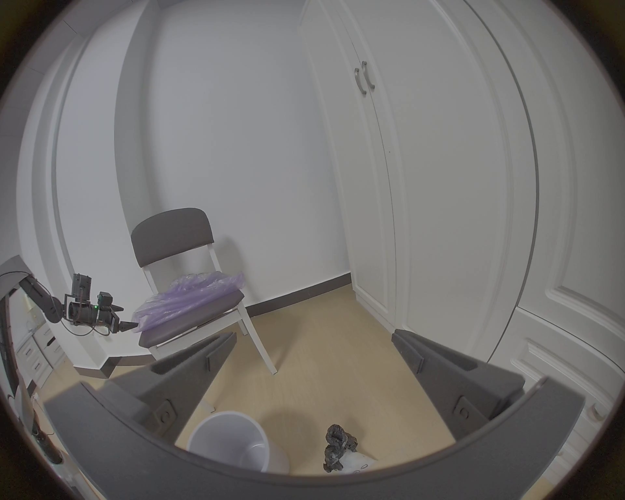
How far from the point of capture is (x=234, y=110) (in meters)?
0.766

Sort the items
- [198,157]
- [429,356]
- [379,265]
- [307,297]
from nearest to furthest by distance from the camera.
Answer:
[429,356] < [379,265] < [198,157] < [307,297]

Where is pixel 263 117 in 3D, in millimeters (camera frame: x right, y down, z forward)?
(-294, -794, 828)

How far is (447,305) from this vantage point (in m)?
0.383

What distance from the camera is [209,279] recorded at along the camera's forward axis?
23.16 inches

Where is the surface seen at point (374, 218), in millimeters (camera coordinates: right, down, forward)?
(241, -125, 630)

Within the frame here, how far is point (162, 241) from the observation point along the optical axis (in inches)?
24.05

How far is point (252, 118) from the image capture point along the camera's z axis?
81.0 centimetres

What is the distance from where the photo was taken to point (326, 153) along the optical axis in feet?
3.247

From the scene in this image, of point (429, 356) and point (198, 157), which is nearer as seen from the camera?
point (429, 356)

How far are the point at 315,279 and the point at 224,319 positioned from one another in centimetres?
74.8

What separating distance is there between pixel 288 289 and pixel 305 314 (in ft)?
0.697

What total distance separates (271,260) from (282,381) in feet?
2.238

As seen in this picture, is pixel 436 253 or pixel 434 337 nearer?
pixel 436 253

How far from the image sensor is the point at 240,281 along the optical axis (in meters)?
0.575

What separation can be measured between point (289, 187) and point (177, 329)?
89.2cm

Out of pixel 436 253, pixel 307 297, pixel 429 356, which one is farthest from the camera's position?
pixel 307 297

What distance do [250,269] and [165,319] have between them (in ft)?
2.094

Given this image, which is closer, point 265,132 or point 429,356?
point 429,356

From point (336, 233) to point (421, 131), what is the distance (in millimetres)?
857

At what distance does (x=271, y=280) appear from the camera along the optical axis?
1087 mm

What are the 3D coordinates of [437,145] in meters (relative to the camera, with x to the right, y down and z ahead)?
(0.283, -0.238, 0.289)

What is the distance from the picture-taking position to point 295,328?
0.930m
